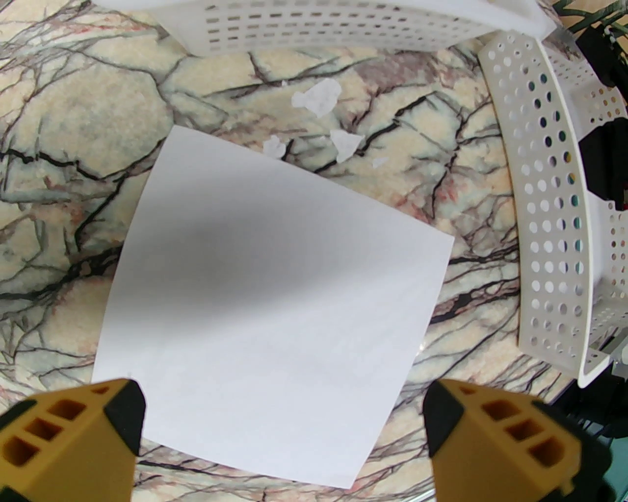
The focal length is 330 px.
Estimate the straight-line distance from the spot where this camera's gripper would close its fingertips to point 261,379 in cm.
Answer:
10.1

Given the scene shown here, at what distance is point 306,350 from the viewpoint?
189 mm

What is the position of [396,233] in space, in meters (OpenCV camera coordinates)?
(0.071, -0.005, 0.200)

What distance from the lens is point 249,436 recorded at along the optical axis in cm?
18.2

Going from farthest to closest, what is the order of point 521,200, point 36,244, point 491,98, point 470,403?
point 491,98 → point 521,200 → point 36,244 → point 470,403

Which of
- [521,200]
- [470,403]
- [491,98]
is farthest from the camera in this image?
[491,98]

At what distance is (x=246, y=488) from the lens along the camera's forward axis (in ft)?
0.589

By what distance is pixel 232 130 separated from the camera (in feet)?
0.623

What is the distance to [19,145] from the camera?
16.9 cm

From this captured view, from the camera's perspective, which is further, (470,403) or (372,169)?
(372,169)

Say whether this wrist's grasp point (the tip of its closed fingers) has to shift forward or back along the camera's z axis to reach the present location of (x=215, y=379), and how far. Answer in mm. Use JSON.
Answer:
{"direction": "forward", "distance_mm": 89}

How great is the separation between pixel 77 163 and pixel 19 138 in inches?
2.68

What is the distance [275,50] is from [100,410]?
0.730 feet

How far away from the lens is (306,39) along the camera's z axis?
18.5 cm

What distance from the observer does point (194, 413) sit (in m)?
0.178

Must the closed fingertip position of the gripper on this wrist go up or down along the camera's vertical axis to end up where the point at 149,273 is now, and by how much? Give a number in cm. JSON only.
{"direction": "up", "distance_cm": 2.7}

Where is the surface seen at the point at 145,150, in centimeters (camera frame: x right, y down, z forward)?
(-8.5, -5.5, 18.3)

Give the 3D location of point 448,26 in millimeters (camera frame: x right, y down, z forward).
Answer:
(102, -135, 149)

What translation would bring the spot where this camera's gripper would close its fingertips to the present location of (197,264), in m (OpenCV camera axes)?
(-0.045, -0.032, 0.091)

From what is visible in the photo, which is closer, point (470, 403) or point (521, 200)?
point (470, 403)

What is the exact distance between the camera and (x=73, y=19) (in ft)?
0.580

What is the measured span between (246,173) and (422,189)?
11.6 cm

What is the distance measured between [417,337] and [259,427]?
0.390 ft

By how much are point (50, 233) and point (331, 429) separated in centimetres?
22.6

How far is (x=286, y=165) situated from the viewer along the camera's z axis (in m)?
0.192

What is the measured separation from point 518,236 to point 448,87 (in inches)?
5.20

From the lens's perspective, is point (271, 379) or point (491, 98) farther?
point (491, 98)
